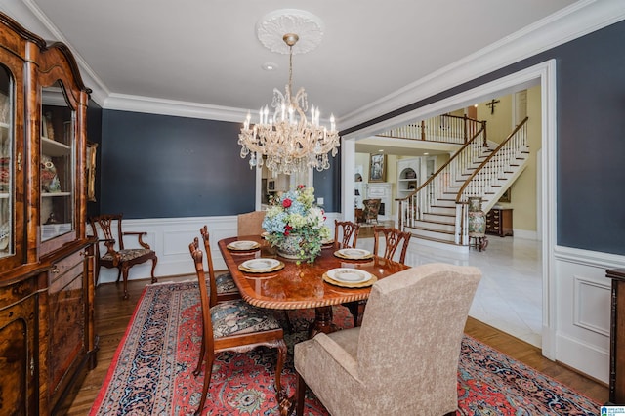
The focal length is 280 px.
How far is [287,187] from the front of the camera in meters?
6.88

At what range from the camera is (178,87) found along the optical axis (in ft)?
11.9

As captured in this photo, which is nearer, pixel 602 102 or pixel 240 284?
pixel 240 284

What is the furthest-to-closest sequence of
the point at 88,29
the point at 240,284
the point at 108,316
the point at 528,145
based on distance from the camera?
the point at 528,145, the point at 108,316, the point at 88,29, the point at 240,284

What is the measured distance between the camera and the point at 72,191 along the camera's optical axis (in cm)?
188

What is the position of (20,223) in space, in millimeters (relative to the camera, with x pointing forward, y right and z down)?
(1266, -1303, 67)

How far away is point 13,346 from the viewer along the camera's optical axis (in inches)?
47.2

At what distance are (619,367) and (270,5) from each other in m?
3.20

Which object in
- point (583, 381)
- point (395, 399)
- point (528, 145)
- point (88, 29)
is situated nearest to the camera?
point (395, 399)

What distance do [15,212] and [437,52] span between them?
322 centimetres

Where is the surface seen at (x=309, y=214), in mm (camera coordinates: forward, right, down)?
(2105, -25, 47)

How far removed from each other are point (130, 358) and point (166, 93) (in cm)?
325

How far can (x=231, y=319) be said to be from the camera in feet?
5.70

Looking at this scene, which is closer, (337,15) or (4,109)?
(4,109)

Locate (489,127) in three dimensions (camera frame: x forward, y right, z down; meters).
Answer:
(9.34, 5.83, -2.65)

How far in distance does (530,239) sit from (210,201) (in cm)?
812

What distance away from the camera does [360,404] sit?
110 cm

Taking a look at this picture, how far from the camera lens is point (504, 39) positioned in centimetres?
242

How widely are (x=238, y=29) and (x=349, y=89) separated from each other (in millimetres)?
1682

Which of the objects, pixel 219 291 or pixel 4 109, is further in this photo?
pixel 219 291

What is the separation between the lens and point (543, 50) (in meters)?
2.27

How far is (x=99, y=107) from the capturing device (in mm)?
3814

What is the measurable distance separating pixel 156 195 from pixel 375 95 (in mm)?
3473
